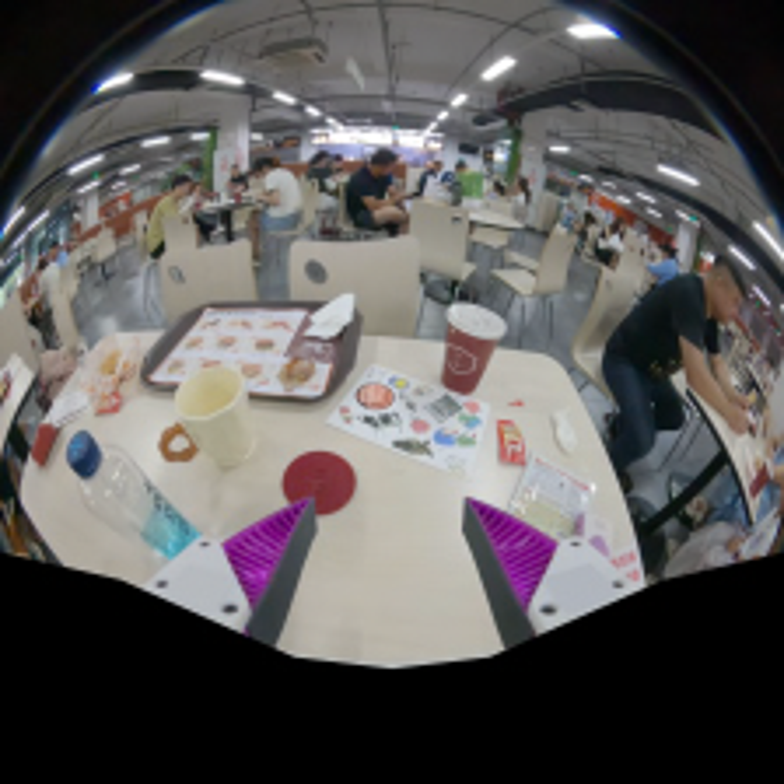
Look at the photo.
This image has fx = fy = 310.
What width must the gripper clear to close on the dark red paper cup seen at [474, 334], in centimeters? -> 6.6 centimetres
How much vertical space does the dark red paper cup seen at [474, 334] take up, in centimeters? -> 12.2 centimetres
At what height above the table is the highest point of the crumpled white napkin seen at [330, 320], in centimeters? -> 4.3 centimetres
